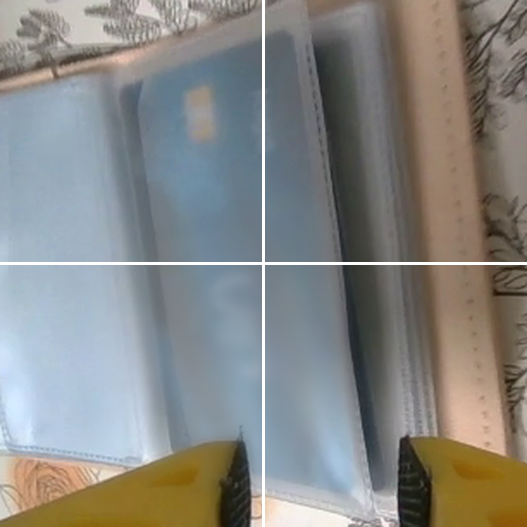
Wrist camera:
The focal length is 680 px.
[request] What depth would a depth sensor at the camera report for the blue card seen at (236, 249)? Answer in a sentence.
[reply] The camera is separated from the blue card seen at (236, 249) by 140 mm.
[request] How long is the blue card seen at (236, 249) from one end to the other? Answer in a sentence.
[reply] The real-world length of the blue card seen at (236, 249) comes to approximately 96 mm.
